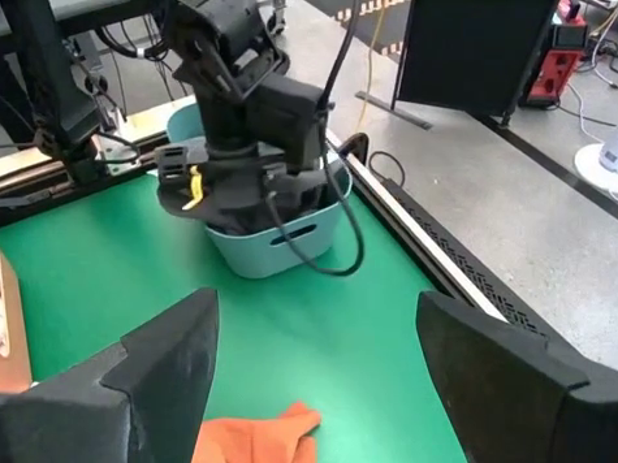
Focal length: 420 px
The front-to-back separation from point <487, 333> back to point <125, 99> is 2.0 meters.
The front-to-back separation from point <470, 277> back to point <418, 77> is 1.6 meters.
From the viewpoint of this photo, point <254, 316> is 0.5 meters away.
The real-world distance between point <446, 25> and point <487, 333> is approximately 2.1 meters.
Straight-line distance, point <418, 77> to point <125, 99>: 1.5 meters.
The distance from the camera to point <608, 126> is 2.2 meters.
